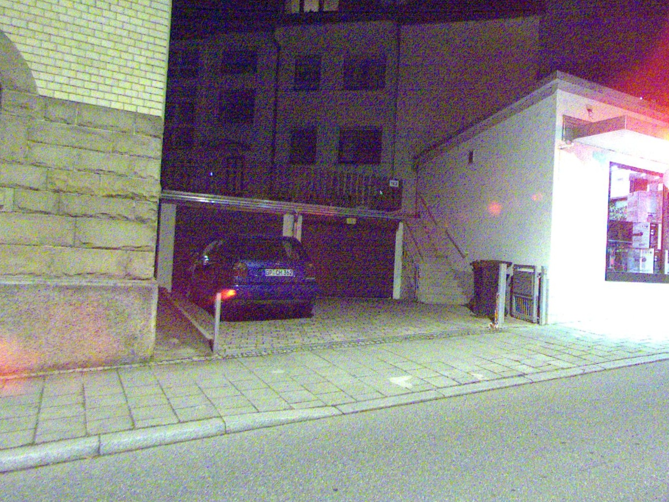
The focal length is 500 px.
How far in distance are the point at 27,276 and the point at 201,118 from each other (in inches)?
628

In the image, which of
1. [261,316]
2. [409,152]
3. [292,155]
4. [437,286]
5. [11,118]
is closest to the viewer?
[11,118]

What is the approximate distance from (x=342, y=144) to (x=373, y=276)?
7.79 metres

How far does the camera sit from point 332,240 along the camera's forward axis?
13.3 m

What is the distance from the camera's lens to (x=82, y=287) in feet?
18.2

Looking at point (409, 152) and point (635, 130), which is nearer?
point (635, 130)

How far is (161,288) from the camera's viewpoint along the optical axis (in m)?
11.2

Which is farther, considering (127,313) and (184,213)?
(184,213)

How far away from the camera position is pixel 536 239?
29.4 feet

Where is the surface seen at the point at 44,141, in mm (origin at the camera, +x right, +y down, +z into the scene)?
(-2925, -1076, 5433)

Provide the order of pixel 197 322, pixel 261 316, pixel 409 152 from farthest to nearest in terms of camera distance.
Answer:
pixel 409 152, pixel 261 316, pixel 197 322

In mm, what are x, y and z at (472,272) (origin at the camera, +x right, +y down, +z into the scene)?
(2753, 410, 9773)

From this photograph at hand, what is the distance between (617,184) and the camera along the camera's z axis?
13465 millimetres

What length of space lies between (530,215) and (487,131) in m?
2.85

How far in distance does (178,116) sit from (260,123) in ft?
16.2

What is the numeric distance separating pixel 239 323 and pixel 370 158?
11727mm

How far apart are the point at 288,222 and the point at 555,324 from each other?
7.08m

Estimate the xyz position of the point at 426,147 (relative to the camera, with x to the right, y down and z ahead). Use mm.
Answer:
(2805, -3020, 15007)

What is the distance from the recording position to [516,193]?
9.79 metres

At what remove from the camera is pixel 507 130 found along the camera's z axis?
10.2 m

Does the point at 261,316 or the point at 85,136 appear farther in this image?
the point at 261,316

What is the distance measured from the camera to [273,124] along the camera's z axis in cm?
1951

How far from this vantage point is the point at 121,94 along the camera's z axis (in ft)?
18.6
